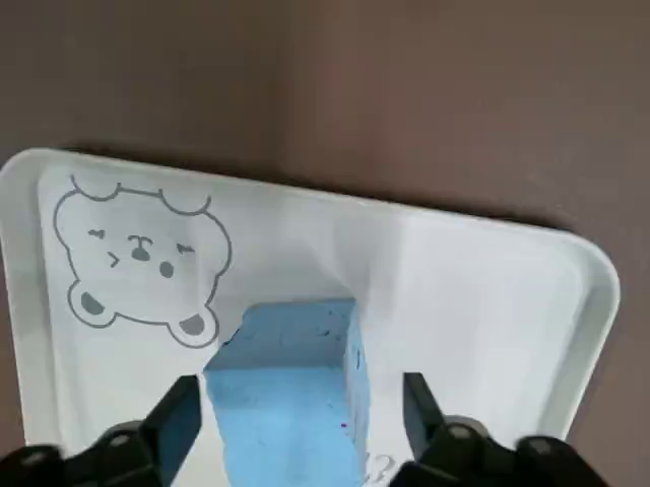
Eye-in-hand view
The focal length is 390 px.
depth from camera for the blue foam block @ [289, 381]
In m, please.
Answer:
0.145 metres
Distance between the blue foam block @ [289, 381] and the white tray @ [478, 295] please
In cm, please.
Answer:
10.3 centimetres
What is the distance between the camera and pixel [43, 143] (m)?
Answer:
0.206 metres
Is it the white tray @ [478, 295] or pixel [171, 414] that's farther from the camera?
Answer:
the white tray @ [478, 295]
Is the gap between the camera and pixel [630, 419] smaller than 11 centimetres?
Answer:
no
